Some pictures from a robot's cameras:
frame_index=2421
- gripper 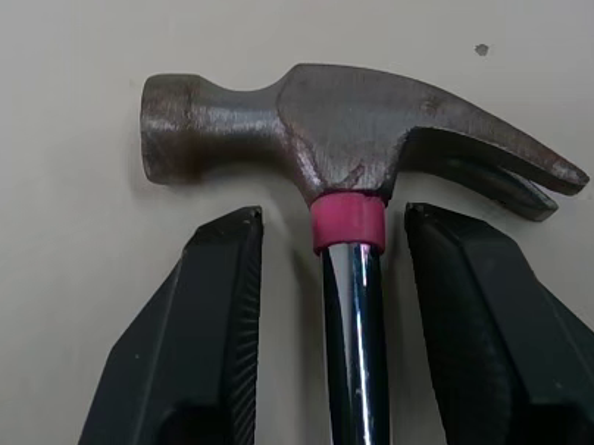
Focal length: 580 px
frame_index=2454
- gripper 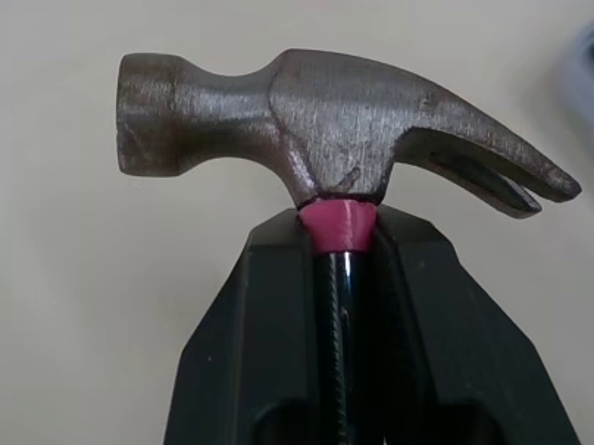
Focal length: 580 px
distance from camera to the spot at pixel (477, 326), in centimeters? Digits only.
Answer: 6.6
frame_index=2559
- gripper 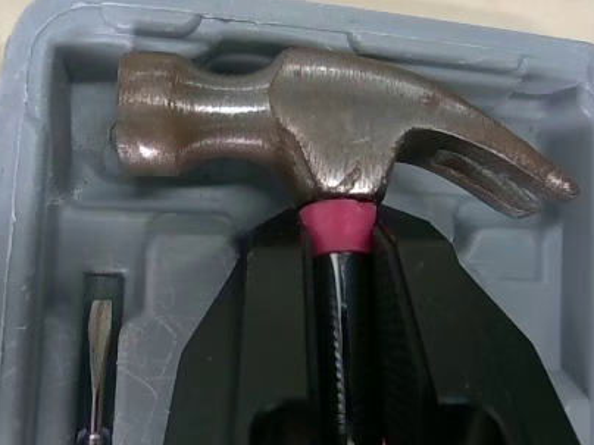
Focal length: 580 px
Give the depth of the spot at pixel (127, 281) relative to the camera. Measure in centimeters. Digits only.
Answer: 9.6
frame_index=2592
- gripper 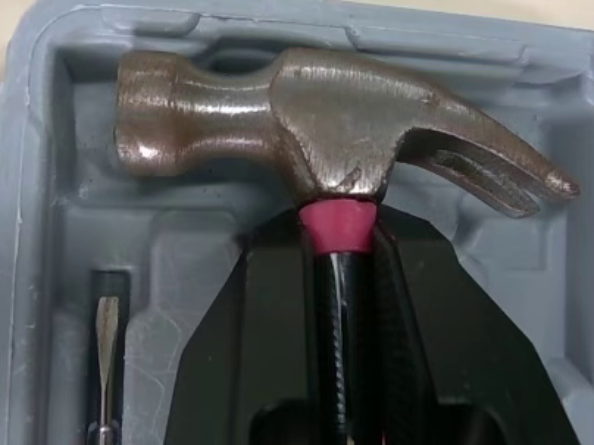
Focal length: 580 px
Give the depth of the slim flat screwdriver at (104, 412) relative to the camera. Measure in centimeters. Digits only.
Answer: 9.6
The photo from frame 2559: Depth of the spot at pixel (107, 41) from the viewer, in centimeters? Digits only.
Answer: 9.2
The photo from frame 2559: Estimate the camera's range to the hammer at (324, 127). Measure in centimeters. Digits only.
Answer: 9.0
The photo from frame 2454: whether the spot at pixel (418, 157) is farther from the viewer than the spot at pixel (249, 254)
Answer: Yes
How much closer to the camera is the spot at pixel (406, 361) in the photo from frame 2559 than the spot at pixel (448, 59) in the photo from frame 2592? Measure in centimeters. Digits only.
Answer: 3.6
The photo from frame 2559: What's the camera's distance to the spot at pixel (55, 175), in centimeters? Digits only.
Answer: 9.2
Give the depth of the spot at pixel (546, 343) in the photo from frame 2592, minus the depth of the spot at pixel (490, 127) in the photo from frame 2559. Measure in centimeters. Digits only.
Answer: 2.0
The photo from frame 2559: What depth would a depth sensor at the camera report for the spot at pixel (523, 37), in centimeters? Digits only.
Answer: 10.4
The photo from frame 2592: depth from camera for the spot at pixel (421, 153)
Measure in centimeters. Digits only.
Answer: 9.9
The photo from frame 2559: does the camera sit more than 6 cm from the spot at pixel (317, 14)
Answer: Yes
